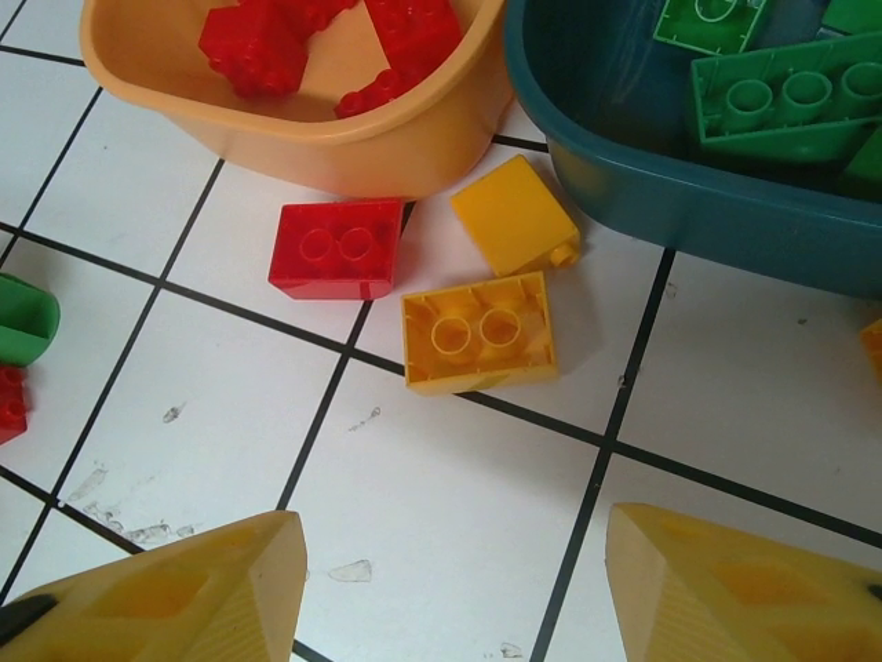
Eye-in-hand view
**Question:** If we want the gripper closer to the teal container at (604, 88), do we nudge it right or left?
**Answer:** Right.

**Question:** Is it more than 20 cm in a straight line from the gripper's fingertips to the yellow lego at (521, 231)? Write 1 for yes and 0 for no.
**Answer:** 0

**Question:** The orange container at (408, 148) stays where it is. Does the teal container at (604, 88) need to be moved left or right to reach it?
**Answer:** Left.

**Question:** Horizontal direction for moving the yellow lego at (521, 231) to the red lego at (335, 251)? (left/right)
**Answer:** Left.

